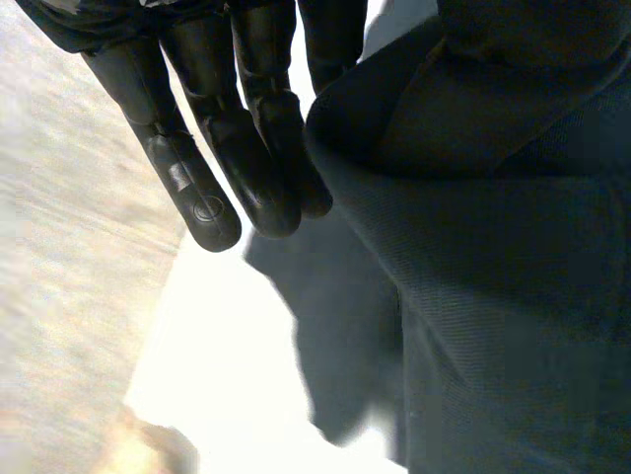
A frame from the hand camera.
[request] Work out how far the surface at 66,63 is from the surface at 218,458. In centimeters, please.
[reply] 64.2 centimeters
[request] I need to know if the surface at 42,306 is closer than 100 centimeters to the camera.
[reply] yep
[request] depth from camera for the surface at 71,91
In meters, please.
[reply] 0.623 meters
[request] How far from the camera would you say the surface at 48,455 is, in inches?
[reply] 22.4 inches
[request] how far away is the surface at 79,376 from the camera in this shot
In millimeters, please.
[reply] 599 millimeters
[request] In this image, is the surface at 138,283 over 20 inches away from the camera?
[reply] yep
